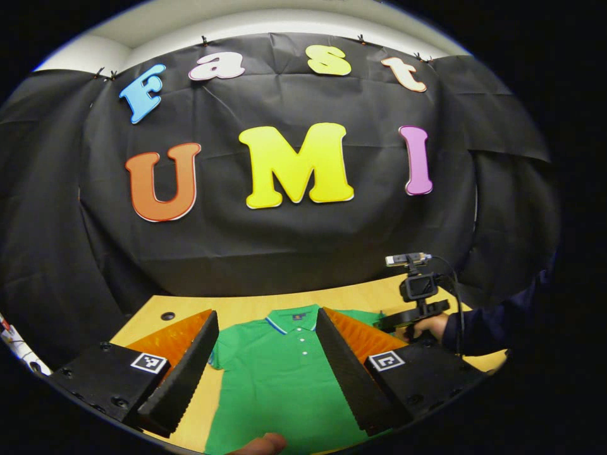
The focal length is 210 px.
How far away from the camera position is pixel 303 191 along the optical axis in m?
0.634

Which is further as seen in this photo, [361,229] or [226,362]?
[361,229]

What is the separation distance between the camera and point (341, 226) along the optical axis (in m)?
0.667

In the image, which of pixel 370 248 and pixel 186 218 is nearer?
pixel 186 218

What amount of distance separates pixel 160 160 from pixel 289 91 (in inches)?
21.48

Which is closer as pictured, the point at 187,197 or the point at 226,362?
the point at 226,362

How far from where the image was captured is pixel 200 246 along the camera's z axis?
1.980 feet

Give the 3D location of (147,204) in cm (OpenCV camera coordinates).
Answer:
(-54.0, -9.8, 54.9)

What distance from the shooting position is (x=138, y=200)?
0.539 meters

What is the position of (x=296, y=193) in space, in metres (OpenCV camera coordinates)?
(-0.019, -0.121, 0.631)

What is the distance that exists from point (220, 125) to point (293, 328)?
754 mm

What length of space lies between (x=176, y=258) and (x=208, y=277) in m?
0.138

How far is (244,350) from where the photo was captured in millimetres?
388

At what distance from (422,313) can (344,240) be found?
1.342 feet

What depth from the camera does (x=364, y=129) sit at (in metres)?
0.638

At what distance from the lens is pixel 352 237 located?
2.228 feet

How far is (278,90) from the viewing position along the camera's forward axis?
0.575m

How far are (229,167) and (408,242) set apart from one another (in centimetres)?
70.5

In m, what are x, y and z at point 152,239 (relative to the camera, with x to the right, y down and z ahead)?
(-0.529, 0.047, 0.567)

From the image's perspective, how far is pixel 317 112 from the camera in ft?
1.991

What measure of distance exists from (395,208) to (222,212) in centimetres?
59.1
